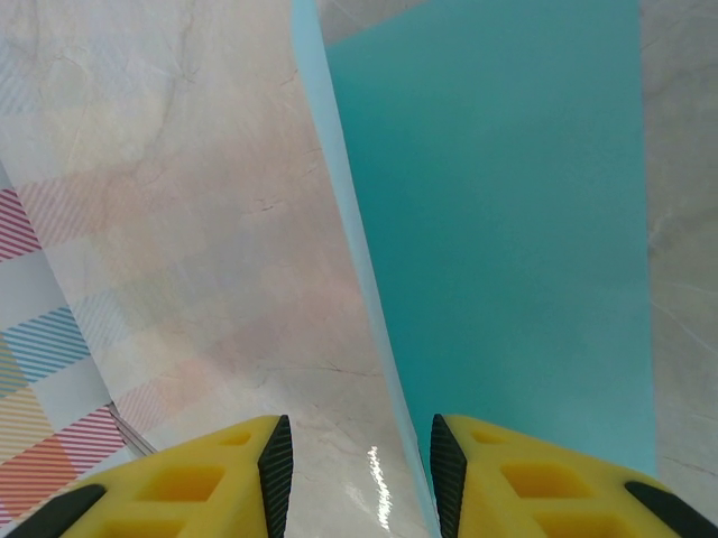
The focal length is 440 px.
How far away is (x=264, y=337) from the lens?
243mm

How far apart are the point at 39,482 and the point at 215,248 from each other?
642 mm

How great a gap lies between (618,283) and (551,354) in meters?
0.030

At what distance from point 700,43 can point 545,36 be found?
2.8cm

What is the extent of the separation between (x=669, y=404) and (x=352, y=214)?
10.8 centimetres

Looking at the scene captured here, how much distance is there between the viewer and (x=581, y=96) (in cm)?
9.6

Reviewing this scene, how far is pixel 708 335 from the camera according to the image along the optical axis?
9.8 cm

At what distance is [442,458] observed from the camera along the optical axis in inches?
3.21

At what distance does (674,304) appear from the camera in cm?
10.0

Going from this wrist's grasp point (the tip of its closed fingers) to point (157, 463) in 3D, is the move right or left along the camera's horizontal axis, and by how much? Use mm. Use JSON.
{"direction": "left", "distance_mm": 33}

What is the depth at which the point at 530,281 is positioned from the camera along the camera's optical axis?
0.122 m

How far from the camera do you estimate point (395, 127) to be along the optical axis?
0.132 metres

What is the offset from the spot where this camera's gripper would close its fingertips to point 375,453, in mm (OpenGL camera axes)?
(9, -53, -119)

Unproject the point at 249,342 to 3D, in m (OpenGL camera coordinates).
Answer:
(-0.061, -0.042, -0.257)

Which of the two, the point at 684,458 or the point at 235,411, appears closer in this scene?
the point at 684,458

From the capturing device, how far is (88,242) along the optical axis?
16.00 inches

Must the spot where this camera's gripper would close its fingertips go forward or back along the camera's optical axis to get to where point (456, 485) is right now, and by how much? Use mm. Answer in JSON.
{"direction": "back", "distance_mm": 20}

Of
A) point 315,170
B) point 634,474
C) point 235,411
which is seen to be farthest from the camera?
point 235,411

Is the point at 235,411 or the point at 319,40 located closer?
the point at 319,40

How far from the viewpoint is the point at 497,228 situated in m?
0.122

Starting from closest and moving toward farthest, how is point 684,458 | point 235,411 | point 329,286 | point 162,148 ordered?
point 684,458 → point 329,286 → point 162,148 → point 235,411

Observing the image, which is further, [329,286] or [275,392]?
[275,392]

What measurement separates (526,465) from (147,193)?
266mm

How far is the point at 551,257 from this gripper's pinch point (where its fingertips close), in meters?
0.067

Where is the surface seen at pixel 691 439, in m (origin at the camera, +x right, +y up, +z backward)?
(0.085, -0.042, -0.109)

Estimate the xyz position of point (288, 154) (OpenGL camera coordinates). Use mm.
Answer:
(-25, 45, -169)

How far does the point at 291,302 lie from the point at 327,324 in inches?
0.93
